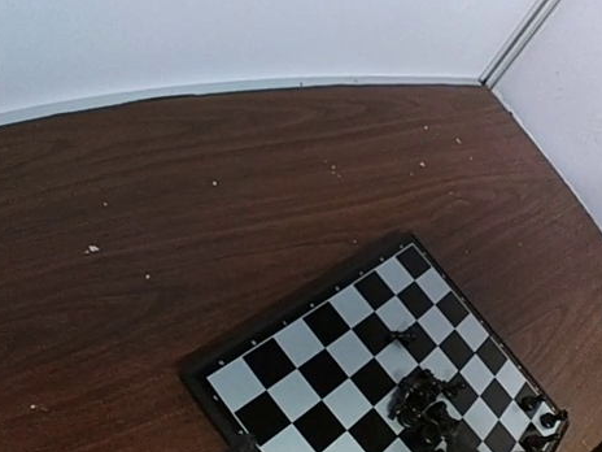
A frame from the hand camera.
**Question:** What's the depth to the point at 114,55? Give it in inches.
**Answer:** 16.8 inches

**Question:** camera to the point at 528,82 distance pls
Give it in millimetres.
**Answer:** 761 millimetres

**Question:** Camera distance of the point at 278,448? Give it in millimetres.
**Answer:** 292 millimetres

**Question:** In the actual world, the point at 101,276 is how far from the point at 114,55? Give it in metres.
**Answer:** 0.244 metres

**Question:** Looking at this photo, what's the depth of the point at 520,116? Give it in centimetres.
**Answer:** 79.6 centimetres

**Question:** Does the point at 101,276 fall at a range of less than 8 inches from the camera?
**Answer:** nope

